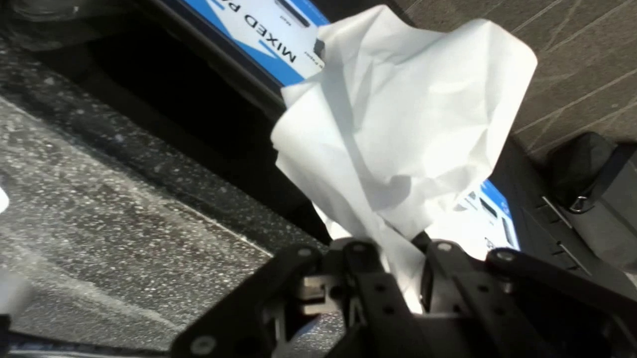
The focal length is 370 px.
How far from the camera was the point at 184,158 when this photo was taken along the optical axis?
0.801ft

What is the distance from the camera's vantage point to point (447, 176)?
0.13 metres

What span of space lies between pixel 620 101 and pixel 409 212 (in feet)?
4.03

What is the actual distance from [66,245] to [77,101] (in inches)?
5.66

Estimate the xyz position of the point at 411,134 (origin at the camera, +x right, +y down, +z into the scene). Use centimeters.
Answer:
(3.2, -1.6, 12.8)

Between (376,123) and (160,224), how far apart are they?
0.19m

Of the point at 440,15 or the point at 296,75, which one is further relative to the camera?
the point at 440,15

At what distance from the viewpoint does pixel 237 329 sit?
0.281ft

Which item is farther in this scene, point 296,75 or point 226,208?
point 296,75

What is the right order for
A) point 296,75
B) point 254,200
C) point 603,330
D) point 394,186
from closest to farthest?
point 603,330 → point 394,186 → point 254,200 → point 296,75

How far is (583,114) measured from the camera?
1066 mm

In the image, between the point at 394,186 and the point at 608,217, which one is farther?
the point at 608,217

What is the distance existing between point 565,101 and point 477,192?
626mm

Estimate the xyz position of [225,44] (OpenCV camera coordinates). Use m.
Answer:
(-0.091, -0.132, 0.353)

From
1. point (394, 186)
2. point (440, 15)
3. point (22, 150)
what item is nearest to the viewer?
point (394, 186)

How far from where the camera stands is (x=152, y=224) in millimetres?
253

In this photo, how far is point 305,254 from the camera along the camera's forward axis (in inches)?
4.75

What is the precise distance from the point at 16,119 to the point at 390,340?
22.3 centimetres

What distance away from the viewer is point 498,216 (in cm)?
66.6

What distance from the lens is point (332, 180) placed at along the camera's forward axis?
12.9 cm

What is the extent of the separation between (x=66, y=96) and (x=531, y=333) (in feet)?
0.80

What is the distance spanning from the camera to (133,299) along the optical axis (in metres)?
0.36

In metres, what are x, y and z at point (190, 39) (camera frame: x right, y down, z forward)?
(-0.121, -0.134, 0.343)
